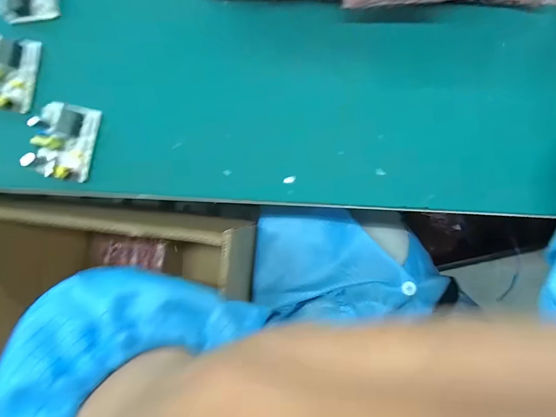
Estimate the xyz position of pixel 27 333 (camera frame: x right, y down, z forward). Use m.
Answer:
(-0.111, 0.056, 0.147)

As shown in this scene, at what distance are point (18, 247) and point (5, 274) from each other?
0.051m

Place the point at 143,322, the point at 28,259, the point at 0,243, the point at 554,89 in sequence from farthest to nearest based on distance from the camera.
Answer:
the point at 28,259, the point at 0,243, the point at 554,89, the point at 143,322

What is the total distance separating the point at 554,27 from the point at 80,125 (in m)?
0.505

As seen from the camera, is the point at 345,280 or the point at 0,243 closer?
the point at 345,280

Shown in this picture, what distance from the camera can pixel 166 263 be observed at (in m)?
0.681

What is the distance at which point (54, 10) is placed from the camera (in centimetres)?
37.8

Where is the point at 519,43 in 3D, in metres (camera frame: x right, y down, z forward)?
(0.245, -0.166, 0.317)

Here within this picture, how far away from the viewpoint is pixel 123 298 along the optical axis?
15.5cm

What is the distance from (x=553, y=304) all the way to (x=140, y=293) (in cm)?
35.8

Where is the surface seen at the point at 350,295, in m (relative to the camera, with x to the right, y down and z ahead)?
(0.107, 0.128, 0.466)

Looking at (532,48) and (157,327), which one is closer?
(157,327)

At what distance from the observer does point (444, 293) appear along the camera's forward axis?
47.7cm

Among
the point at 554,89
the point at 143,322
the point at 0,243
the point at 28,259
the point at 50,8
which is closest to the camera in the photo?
the point at 143,322

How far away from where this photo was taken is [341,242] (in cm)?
46.4

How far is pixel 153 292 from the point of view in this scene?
15.9 cm

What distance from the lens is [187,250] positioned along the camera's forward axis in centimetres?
75.2

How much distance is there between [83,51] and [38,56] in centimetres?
5.0

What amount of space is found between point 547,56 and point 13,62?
0.577m

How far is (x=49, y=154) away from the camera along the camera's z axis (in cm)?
37.5

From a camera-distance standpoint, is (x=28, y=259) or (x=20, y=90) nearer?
(x=20, y=90)

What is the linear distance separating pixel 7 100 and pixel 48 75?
5.3 centimetres

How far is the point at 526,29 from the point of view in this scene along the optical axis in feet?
1.024
